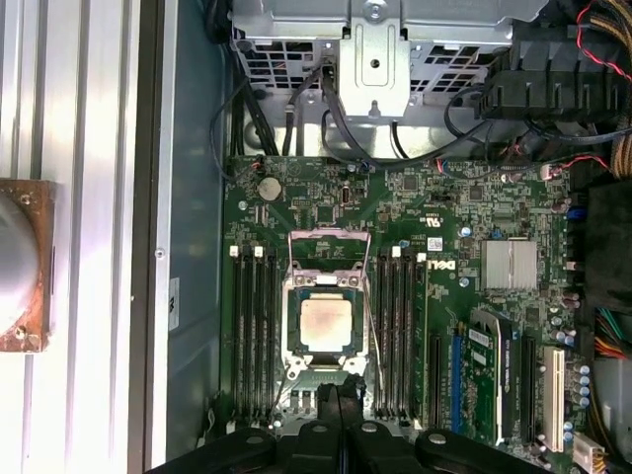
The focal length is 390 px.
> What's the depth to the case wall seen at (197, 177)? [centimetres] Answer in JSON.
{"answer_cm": 27.1}
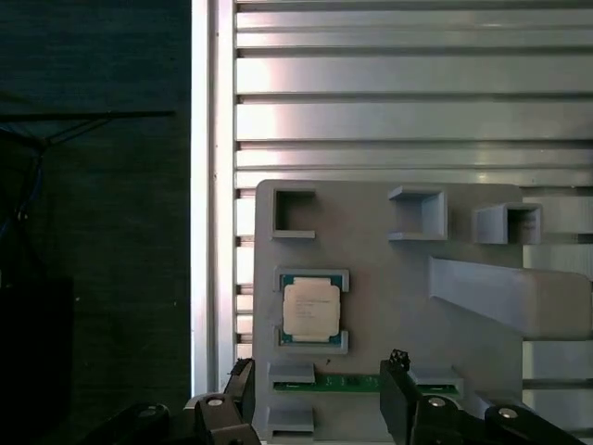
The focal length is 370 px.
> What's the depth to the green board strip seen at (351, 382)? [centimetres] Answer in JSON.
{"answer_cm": 27.9}
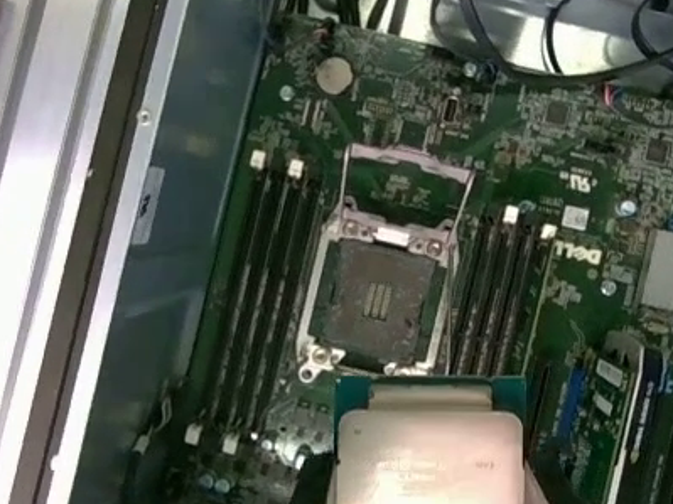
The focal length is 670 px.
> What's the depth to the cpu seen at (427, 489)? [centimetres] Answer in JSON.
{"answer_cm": 15.3}
